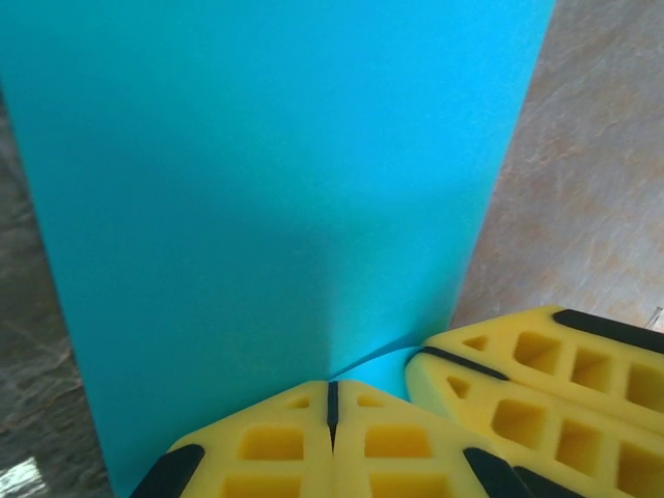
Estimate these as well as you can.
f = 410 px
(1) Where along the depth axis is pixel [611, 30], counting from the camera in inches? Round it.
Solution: 5 in.
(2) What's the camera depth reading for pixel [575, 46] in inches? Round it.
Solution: 4 in.
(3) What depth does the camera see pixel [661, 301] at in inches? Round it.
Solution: 21 in.
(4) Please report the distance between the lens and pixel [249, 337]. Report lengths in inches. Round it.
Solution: 3 in.
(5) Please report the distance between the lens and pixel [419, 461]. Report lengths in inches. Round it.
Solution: 2 in.
